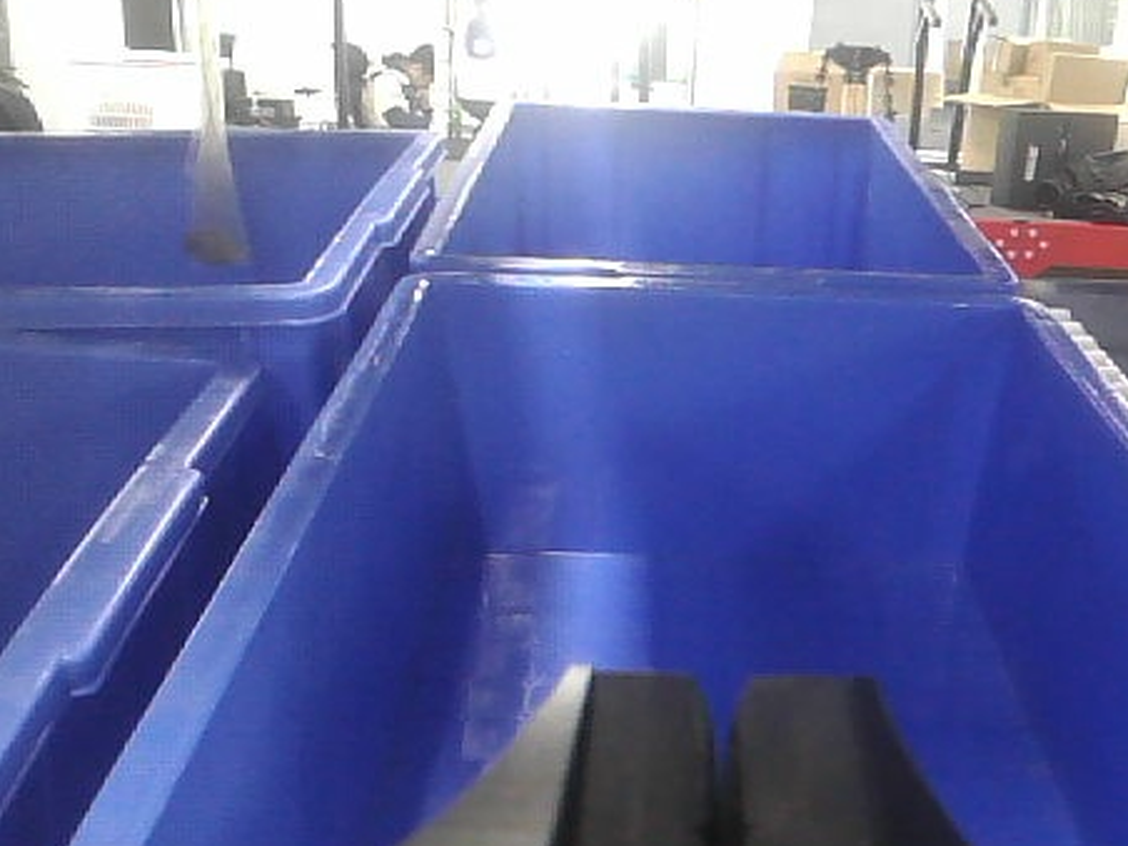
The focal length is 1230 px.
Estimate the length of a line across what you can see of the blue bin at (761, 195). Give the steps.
Physical span ≈ 34.0 cm
Endpoints: (452, 186), (953, 201)
Apparent span = √((953 - 452)² + (201 - 186)²) = 501 px
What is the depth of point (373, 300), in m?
0.621
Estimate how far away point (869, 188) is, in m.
1.056
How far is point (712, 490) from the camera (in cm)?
69.9
